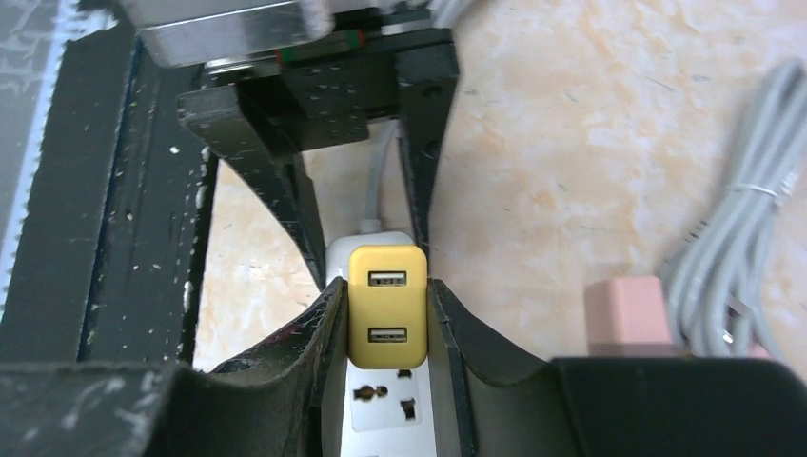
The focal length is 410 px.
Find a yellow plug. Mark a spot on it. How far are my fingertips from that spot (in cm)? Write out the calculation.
Where the fingertips would meet: at (392, 288), depth ≈ 14.9 cm
Yellow plug: at (387, 340), depth ≈ 12.9 cm
Ahead = object depth − fingertip depth = 12.9 − 14.9 = -2.0 cm
Right of the fingertips ≈ -0.1 cm
Down from the fingertips ≈ 1.4 cm
Total distance = √(ahead² + right² + down²) = √((-2.0)² + (-0.1)² + 1.4²) = 2.4 cm
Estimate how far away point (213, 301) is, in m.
0.25
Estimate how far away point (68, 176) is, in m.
0.27
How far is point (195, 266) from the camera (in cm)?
25.5
